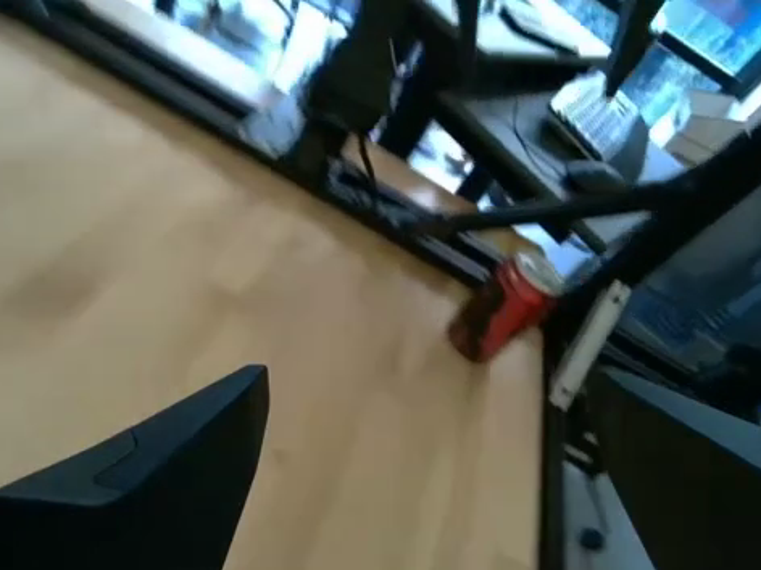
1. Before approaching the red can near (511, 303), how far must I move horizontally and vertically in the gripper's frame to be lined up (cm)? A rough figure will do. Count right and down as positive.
(+12, +12)
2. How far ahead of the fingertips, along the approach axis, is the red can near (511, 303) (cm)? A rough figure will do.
37
